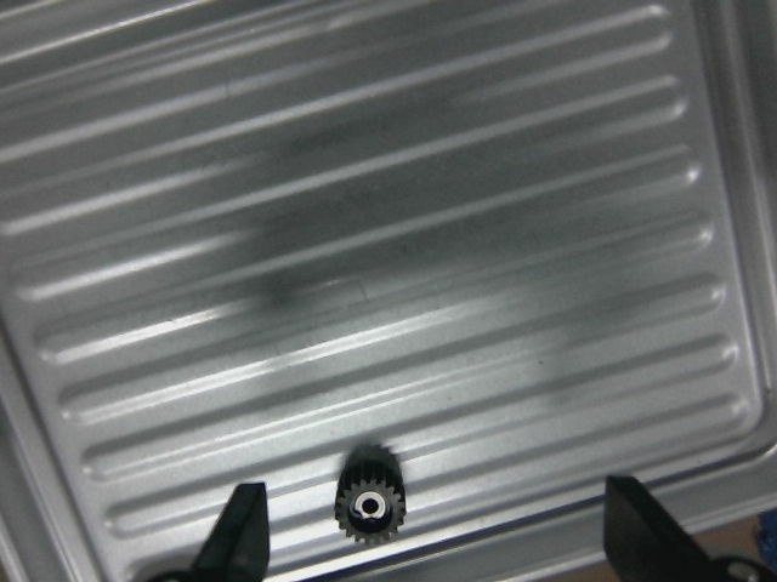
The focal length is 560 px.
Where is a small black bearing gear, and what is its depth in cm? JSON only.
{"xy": [370, 512], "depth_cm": 16.8}
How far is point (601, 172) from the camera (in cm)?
16.7
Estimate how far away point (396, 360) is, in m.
0.172
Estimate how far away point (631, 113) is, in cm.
16.5
